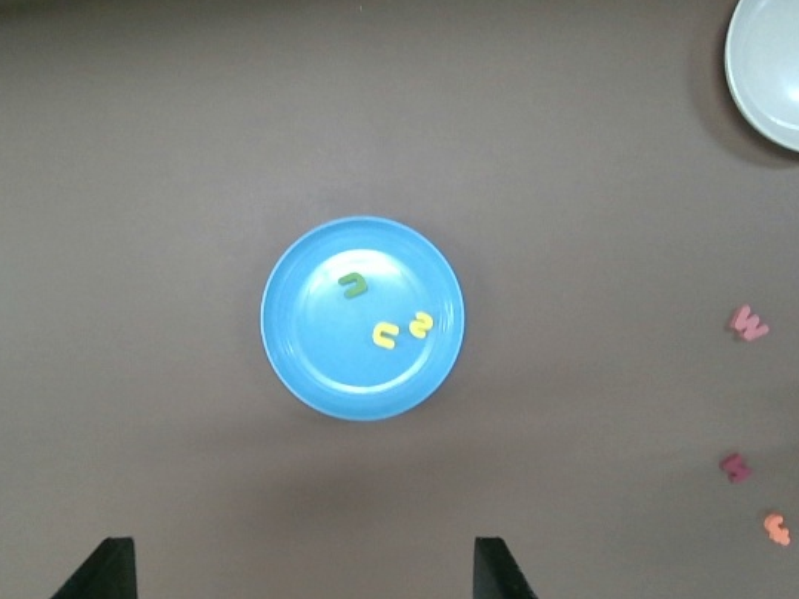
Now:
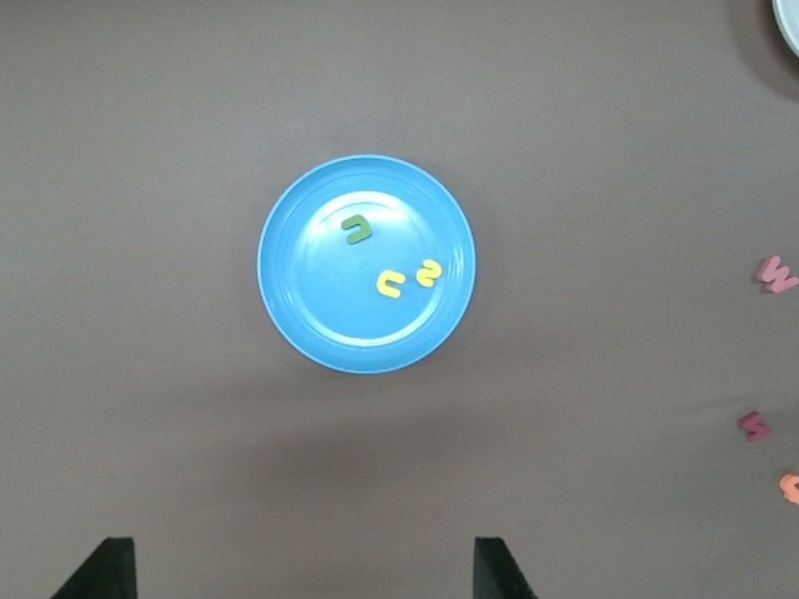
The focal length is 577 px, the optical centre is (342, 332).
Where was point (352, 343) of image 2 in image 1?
[349, 390]
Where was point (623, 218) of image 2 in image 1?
[601, 272]
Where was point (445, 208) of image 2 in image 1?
[435, 265]
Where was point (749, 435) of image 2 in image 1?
[731, 476]
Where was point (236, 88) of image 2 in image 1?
[241, 157]
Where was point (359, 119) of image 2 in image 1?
[354, 184]
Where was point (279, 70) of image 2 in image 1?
[280, 140]
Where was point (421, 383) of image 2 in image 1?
[416, 428]
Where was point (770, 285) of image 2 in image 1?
[742, 333]
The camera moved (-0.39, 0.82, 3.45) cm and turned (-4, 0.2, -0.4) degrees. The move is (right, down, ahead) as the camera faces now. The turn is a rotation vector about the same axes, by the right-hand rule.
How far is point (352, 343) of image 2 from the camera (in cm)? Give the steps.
In image 1: (349, 390)
Lens distortion: small
Corrected for the turn = (349, 390) rotated by (4, -0.2, 0.4) degrees = (347, 350)
Parallax in y = 350 - 343 = 7 px, too small to triangulate
Estimated depth ≈ 54.4 cm
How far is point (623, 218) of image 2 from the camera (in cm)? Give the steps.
In image 1: (601, 272)
Lens distortion: small
Corrected for the turn = (601, 272) rotated by (4, -0.2, 0.4) degrees = (602, 233)
Parallax in x = 602 - 623 = -21 px
Pixels from centre = 602 - 342 = 260 px
Depth = (focal length · move right - pixels from centre · move ahead) / parallax = (577 · (-0.39) - 260 · 3.45) / (-21) = (-225.03 - 897) / (-21) = -1122.03 / (-21) = 53.4 cm
